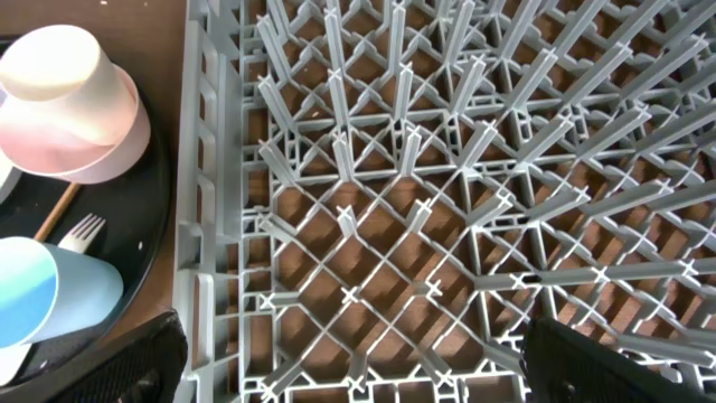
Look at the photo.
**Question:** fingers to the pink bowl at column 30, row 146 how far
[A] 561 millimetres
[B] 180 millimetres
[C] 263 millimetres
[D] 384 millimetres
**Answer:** [D]

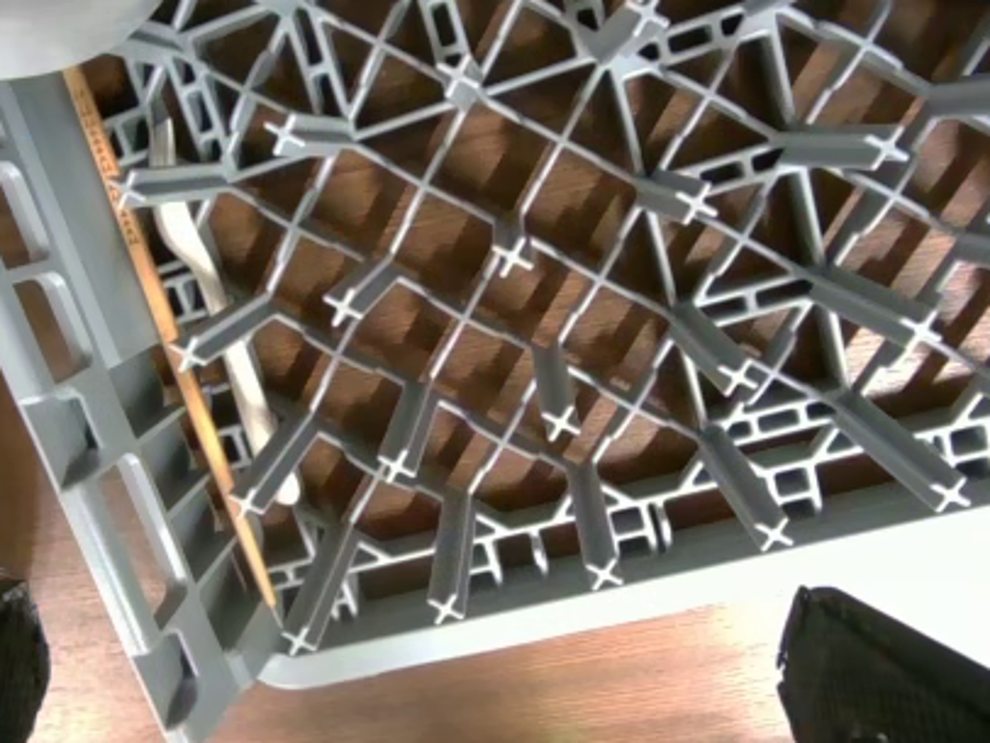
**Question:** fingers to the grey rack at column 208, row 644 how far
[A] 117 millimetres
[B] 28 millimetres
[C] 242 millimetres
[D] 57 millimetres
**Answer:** [C]

